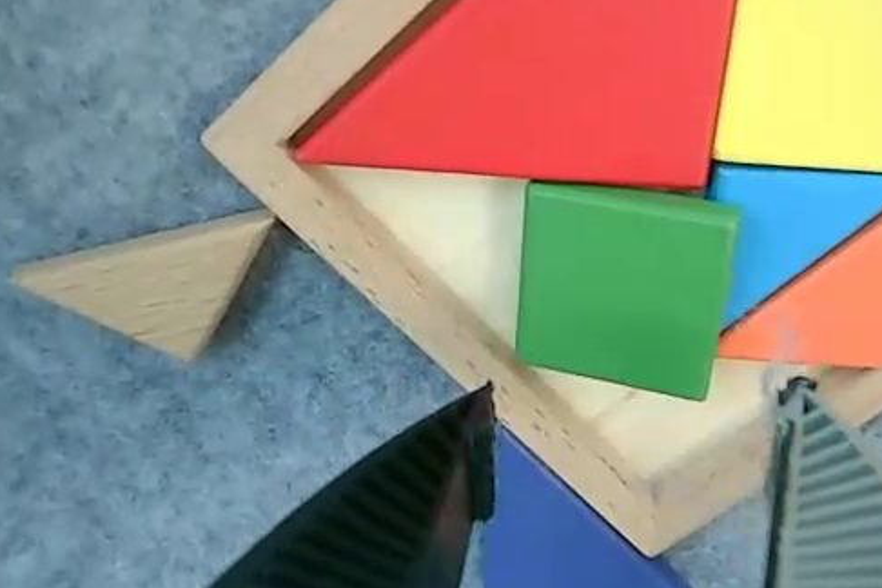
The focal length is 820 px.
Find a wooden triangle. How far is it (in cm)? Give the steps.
Position in the image: (166, 282)
Opposite edges: (141, 236), (169, 354)
Span in the image = sqrt((169 - 141)^2 + (354 - 236)^2) = 121 px
True span: about 2.2 cm
Distance from the camera = focal length * true span / span in the image = 820 * 2.2 / 121 = 14.9 cm
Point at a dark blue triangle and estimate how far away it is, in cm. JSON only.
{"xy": [572, 534], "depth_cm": 16.8}
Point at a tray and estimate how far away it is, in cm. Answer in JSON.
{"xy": [354, 242], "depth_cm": 14.0}
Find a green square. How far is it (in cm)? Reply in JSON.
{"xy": [627, 289], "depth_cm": 14.0}
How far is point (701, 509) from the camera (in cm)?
16.7
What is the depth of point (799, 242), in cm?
14.0
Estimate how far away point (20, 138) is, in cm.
14.2
